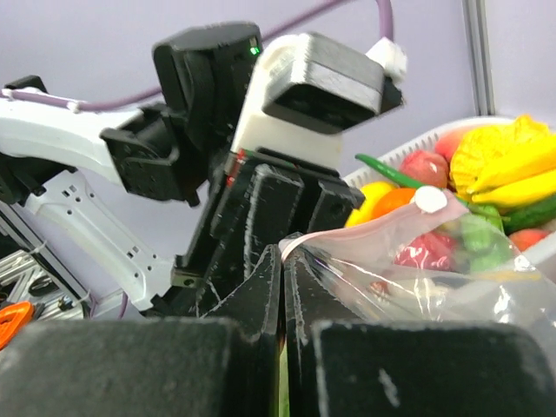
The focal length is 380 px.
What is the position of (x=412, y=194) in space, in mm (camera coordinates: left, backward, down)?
(-166, -458, -18)

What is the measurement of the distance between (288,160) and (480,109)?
0.871m

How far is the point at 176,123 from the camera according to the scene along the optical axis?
0.266 m

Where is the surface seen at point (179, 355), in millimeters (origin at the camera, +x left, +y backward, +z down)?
(8, -32, 13)

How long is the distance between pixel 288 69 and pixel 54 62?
64.4cm

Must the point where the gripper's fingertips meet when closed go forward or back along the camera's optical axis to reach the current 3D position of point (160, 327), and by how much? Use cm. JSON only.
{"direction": "back", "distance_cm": 11.5}

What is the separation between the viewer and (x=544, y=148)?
408 mm

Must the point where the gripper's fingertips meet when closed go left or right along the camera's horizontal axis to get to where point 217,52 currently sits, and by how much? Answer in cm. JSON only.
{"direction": "left", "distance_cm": 3.6}

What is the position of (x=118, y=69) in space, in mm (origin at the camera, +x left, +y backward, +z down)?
(280, -665, -245)

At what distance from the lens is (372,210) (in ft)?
1.667

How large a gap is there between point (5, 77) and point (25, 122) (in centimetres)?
37.8

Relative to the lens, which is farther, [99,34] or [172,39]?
[99,34]

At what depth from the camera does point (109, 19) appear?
2.065 ft

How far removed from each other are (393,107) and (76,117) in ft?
0.935

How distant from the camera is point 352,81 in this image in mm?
151

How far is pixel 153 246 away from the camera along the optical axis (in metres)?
0.833

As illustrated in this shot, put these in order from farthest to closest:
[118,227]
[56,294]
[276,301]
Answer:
[56,294] → [118,227] → [276,301]

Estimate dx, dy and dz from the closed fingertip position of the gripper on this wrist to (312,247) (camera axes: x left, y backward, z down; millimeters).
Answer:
(-11, 10, -3)

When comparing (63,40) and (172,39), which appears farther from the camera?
(63,40)

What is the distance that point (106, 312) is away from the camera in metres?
0.786

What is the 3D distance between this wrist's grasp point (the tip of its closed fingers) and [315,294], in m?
0.057

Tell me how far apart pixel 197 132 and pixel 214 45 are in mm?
61

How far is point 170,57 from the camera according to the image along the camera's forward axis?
23.4 cm

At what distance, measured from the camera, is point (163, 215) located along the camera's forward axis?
810mm

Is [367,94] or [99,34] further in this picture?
[99,34]

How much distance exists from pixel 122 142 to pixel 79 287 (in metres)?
0.628

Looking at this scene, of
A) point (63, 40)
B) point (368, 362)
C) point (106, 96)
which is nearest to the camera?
point (368, 362)
